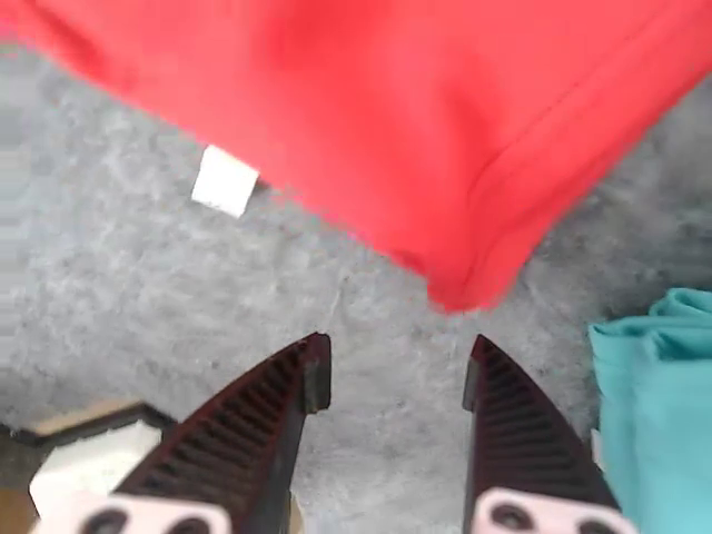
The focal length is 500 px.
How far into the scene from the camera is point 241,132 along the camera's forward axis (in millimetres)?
140

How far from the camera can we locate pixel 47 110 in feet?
0.466

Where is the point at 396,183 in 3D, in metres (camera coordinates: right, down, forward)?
(0.013, -0.023, 0.142)

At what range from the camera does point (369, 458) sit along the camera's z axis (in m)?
0.204

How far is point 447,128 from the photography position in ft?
0.439

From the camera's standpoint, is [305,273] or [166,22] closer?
[166,22]

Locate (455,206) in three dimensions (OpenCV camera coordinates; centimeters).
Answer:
(3.0, -1.6, 14.4)

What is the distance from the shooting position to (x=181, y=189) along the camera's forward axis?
0.496ft

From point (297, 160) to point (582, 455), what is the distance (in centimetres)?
9.9

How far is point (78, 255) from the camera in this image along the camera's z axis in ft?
0.542

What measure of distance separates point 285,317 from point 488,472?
0.333 ft

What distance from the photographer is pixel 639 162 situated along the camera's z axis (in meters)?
0.139

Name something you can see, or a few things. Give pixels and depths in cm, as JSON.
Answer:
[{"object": "white tag", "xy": [226, 180], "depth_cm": 14.7}]

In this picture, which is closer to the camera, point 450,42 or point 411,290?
point 450,42

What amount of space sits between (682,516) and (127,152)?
0.196 meters

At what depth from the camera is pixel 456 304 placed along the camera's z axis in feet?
0.528

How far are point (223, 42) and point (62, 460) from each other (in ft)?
0.595
